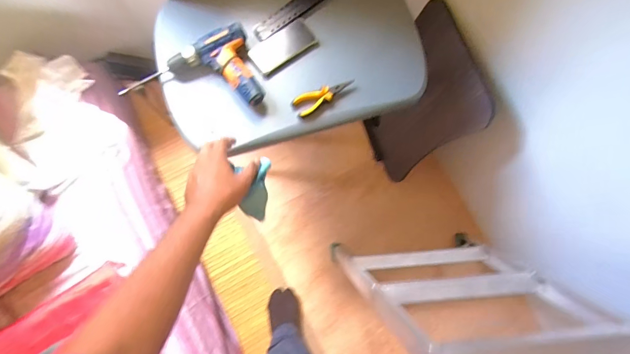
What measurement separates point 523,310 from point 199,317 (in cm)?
107.7

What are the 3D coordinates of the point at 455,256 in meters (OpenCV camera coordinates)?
(0.458, 0.259, 1.182)

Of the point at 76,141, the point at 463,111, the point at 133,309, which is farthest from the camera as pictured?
the point at 76,141

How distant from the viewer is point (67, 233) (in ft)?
3.670

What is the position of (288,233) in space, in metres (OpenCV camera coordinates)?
(-0.104, 0.218, 1.411)

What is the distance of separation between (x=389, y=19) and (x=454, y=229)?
814 mm

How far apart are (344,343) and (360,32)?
3.488 ft

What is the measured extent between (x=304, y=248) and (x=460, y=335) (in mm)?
643

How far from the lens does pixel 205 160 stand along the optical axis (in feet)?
1.878

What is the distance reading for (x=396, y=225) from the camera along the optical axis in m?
1.415

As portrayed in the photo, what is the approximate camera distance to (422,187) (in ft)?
4.551

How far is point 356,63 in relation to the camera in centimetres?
89.6

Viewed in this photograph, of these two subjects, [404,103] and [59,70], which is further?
[59,70]

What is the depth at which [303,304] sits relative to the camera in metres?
1.364

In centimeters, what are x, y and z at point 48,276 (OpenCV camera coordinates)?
(-83.0, 31.1, 113.2)

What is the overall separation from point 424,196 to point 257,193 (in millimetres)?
914

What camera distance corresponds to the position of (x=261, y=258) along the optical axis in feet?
4.528

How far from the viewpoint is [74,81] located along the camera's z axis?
3.970 ft

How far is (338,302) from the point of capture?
1.361 meters

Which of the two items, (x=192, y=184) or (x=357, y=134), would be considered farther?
(x=357, y=134)

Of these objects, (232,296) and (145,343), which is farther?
(232,296)

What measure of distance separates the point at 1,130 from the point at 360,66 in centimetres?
116.8

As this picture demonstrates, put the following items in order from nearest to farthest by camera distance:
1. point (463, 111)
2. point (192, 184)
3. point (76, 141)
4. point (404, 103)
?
point (192, 184)
point (404, 103)
point (463, 111)
point (76, 141)
